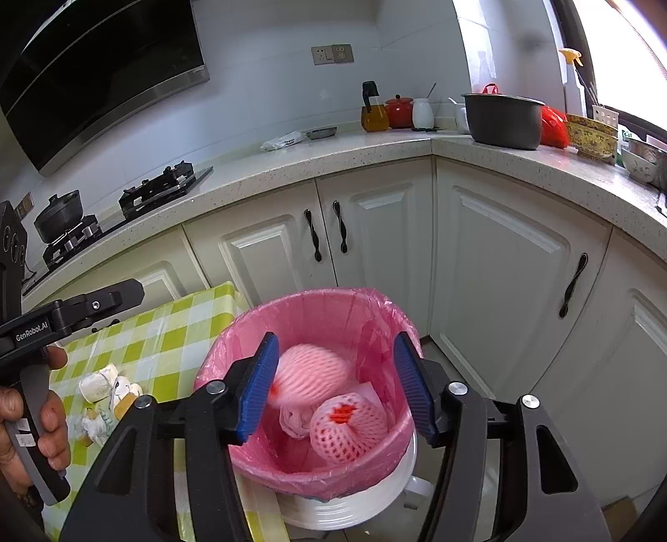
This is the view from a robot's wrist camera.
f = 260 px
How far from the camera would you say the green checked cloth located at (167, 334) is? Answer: Maybe 41.9 cm.
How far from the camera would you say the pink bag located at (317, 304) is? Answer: Maybe 33.9 cm.
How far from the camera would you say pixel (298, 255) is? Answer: Maybe 58.6 cm.
